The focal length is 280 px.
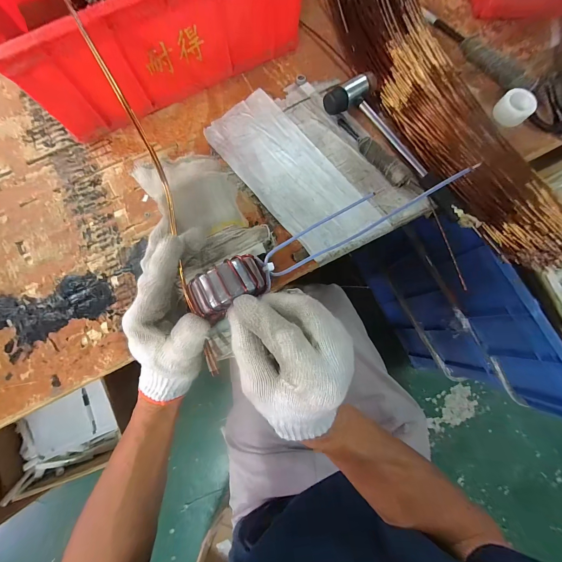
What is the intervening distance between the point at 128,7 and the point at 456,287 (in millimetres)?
722

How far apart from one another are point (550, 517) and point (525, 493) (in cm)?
11.5

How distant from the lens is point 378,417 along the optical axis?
44.5 centimetres

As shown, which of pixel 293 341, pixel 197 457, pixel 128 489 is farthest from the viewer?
pixel 197 457

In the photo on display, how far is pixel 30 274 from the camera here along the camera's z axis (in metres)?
0.387

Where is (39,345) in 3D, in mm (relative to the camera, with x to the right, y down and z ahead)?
(-319, 85, 370)

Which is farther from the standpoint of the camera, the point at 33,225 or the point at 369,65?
the point at 369,65

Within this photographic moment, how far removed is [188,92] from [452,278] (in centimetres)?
63.0

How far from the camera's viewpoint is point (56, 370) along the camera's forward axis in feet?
1.200

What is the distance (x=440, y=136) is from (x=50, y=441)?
117.8 cm

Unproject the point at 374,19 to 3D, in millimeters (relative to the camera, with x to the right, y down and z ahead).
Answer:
(146, -409, 437)

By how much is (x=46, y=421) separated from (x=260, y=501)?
732 millimetres

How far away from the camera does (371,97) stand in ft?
1.368

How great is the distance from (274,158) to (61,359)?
405 mm

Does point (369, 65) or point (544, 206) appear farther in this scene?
point (369, 65)

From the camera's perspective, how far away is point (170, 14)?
1.100 feet

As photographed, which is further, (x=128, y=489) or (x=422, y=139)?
(x=422, y=139)

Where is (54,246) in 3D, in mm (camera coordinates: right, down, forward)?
(-317, -49, 392)

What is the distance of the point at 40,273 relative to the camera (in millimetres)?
385

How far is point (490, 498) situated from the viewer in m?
1.062

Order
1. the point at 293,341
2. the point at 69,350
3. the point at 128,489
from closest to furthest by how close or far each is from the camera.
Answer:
the point at 293,341
the point at 128,489
the point at 69,350

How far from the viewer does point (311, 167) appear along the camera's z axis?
41.7 cm

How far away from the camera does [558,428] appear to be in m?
1.168
